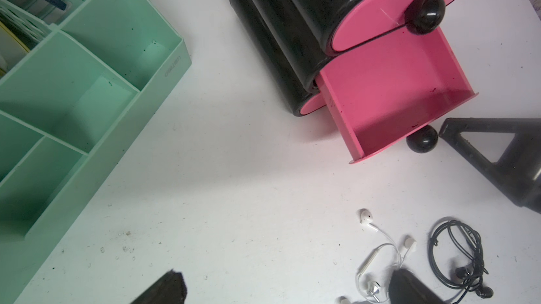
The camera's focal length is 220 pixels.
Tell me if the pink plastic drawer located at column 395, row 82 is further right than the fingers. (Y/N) Y
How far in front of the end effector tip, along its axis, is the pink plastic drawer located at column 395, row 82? 21.1 cm
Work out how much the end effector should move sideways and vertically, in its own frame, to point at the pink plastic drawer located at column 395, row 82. 12.9 cm to the right, 4.4 cm up
